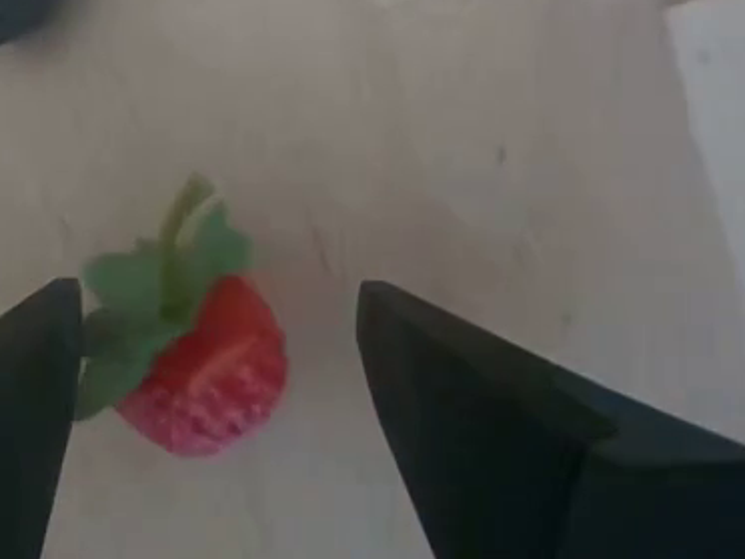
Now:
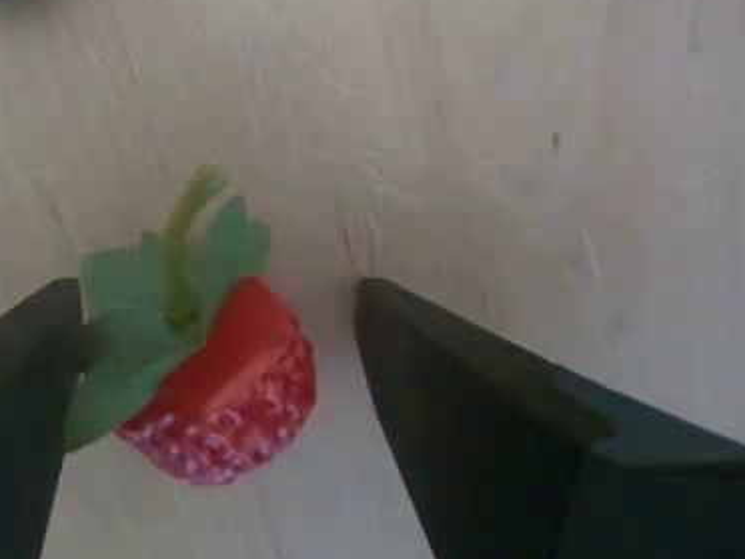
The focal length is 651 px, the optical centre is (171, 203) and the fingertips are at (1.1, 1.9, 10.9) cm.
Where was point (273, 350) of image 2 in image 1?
[249, 335]
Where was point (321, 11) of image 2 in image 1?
[295, 44]
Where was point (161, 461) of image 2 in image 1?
[150, 431]
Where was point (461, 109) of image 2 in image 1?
[418, 126]
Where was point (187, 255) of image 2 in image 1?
[178, 252]
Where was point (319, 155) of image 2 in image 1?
[293, 166]
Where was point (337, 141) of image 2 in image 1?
[309, 154]
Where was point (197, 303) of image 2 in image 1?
[185, 291]
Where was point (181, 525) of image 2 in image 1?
[169, 493]
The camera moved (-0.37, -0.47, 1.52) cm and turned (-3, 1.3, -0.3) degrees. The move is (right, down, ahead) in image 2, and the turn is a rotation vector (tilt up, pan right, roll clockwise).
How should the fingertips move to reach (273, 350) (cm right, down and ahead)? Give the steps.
In image 1: (249, 335)
Lens distortion: small
With the camera's turn undone = (249, 335) rotated by (3, -1.3, 0.3) degrees = (233, 300)
Shift in y = 300 - 350 = -50 px
Pixels from centre = 300 - 203 = 97 px
Depth = (focal length × move down - pixels from centre × move ahead) / shift = (651 × (-0.47) - 97 × 1.52) / (-50) = (-305.97 - 147.44) / (-50) = -453.41 / (-50) = 9.1 cm
Right of the camera = (x - centre x) × depth / focal length = (273 - 171) × 9.1 / 651 = 1.4 cm
Down from the camera = (y - centre y) × depth / focal length = (350 - 203) × 9.1 / 651 = 2.1 cm
From the fingertips = (right, down, depth) - fingertips = (1.4, 2.1, 9.1) - (1.1, 1.9, 10.9) = (0.3, 0.2, -1.8) cm
Is that point where the fingertips would close? yes
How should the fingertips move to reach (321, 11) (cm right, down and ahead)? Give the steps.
In image 1: (295, 44)
Lens distortion: small
With the camera's turn undone = (295, 44) rotated by (3, -1.3, 0.3) degrees = (282, 9)
Shift in x = 282 - 321 = -39 px
Pixels from centre = 282 - 171 = 111 px
Depth = (focal length × move right - pixels from centre × move ahead) / shift = (651 × (-0.37) - 111 × 1.52) / (-39) = (-240.87 - 168.72) / (-39) = -409.59 / (-39) = 10.5 cm
Right of the camera = (x - centre x) × depth / focal length = (321 - 171) × 10.5 / 651 = 2.4 cm
Down from the camera = (y - centre y) × depth / focal length = (11 - 203) × 10.5 / 651 = -3.1 cm
From the fingertips = (right, down, depth) - fingertips = (2.4, -3.1, 10.5) - (1.1, 1.9, 10.9) = (1.3, -5.0, -0.4) cm
Is that point where the fingertips would close? no
